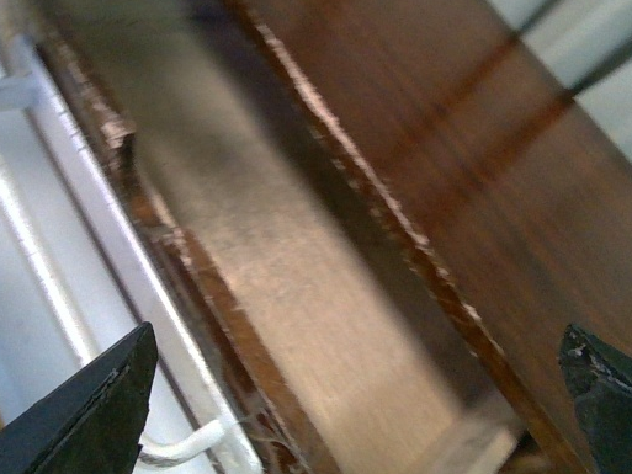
Measured from the camera, the farther of the handle at (27, 246) and the open drawer at (274, 283) is the open drawer.
Comparing how far the surface at (162, 266) and the surface at (477, 200) are from the camera, the nearer is the surface at (162, 266).
Looking through the camera, the surface at (433, 219) is about 21.2 cm away.
